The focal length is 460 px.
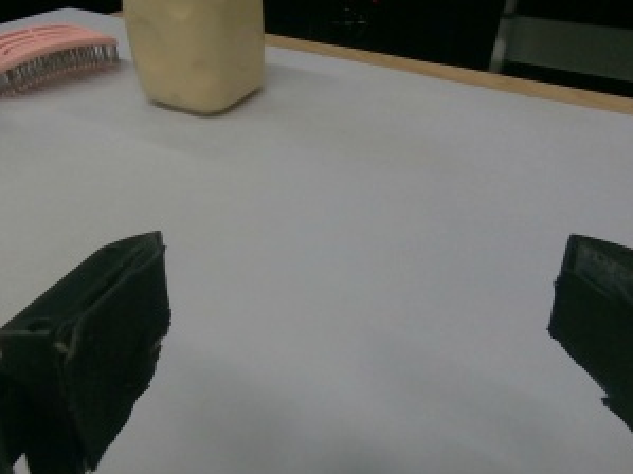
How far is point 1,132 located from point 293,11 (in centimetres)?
143.1

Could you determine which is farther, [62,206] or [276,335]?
[62,206]

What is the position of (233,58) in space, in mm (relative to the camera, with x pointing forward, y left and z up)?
(335, 61, 131)

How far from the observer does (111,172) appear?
0.944 ft

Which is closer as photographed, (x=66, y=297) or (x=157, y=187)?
(x=66, y=297)

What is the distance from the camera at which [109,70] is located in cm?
42.6

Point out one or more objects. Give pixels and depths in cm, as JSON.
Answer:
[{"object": "cup", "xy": [193, 39], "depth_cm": 30.9}]

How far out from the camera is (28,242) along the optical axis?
0.774 feet

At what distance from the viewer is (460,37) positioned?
5.213ft

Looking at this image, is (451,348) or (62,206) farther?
(62,206)

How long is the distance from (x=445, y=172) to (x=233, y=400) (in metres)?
0.194

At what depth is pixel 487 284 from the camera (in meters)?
0.216

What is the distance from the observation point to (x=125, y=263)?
7.6cm

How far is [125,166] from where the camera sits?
0.964 ft

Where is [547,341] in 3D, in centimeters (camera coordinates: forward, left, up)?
(19.1, -9.6, -4.3)

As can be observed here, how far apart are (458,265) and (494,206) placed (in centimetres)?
5.9

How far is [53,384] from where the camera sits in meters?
0.060

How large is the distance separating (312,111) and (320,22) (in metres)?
1.370
